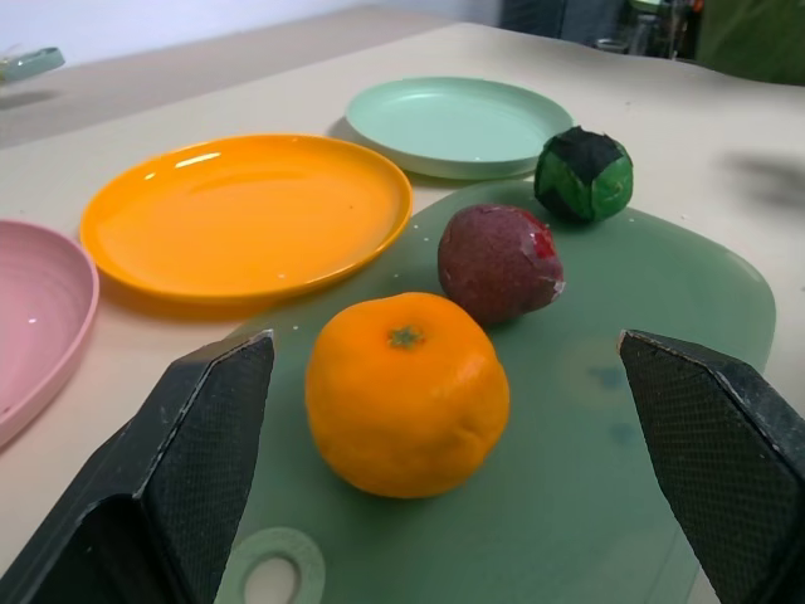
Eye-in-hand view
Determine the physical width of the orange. Approx. 6.5 centimeters
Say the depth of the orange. Approx. 14.6 centimeters
